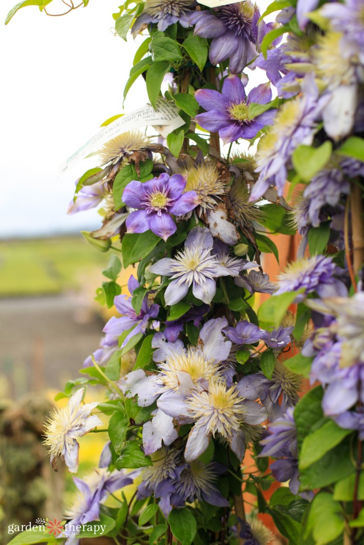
How wide is the purple clematis flower @ <192, 269>, for grasping purposes (metres)?
Answer:
0.094 metres
What is the length of the pale purple clematis flower @ <287, 137> at its widest or tallest, whichever is longer (metres)?
Answer:
0.136 metres
I'm trying to figure out if the purple clematis flower @ <192, 269> or the pale purple clematis flower @ <287, 137> is closer to the camera. Which?
Answer:
the pale purple clematis flower
